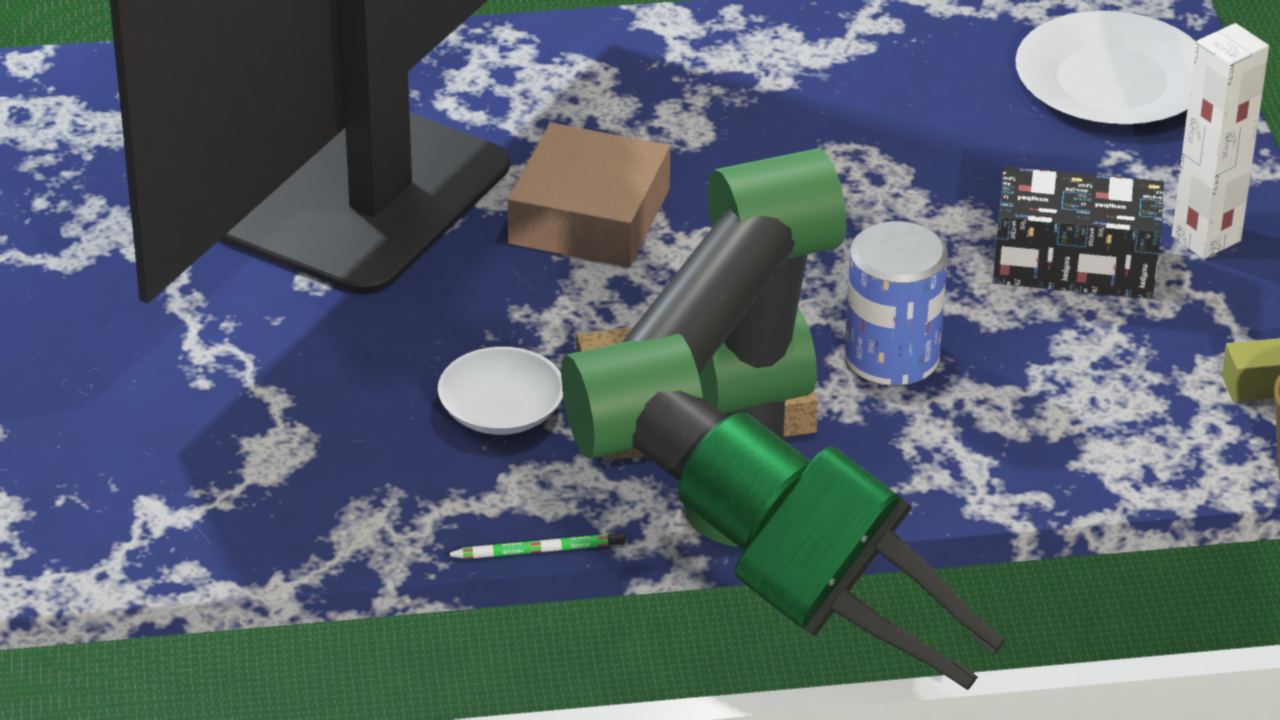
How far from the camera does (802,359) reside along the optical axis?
2607mm

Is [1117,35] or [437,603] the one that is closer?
[437,603]

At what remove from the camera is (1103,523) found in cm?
271.7

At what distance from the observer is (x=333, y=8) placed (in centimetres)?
286.1

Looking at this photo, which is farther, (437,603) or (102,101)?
(102,101)

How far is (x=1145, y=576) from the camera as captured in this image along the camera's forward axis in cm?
376.0

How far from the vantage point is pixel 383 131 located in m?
2.944

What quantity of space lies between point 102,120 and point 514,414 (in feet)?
1.718

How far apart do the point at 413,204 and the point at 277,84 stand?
211mm

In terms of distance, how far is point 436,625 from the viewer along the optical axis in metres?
3.695

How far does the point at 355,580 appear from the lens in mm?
2662

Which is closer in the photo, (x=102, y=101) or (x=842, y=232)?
(x=842, y=232)

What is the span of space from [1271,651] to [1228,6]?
2.307 metres

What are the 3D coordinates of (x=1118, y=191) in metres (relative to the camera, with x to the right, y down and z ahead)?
(0.381, -0.134, 2.919)

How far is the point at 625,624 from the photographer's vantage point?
369.8 centimetres

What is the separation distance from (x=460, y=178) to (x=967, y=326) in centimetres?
44.3

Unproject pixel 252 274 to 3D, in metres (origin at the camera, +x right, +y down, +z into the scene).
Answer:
(-0.310, -0.068, 2.936)
